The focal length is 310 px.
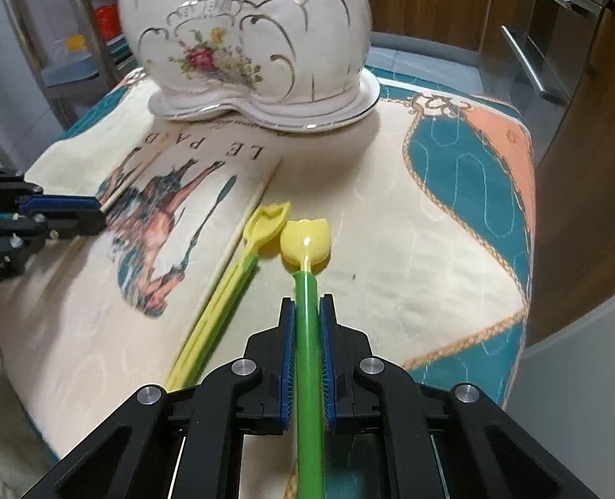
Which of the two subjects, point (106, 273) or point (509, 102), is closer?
point (106, 273)

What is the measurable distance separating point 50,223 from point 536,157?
0.787 metres

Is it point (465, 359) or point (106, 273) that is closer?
point (465, 359)

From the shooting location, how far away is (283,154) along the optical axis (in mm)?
191

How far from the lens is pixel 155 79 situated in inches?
6.86

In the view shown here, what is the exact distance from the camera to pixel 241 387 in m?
0.073

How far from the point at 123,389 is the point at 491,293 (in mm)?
182

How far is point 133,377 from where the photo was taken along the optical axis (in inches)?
4.76

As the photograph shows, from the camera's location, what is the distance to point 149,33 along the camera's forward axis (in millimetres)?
136

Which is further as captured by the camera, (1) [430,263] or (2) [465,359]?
(1) [430,263]

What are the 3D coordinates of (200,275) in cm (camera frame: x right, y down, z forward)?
(-5.4, 1.3, 14.9)

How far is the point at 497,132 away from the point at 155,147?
0.855 feet

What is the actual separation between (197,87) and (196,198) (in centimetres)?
8.0

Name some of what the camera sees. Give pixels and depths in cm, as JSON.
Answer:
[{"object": "yellow-headed spoon", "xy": [306, 241], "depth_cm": 14.6}, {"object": "printed tablecloth", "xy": [434, 221], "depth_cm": 15.3}]

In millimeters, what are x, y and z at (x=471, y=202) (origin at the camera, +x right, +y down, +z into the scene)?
(94, -26, 157)

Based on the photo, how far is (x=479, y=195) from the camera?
0.159 meters

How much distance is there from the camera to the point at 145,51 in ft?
0.486

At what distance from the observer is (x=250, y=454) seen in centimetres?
10.3
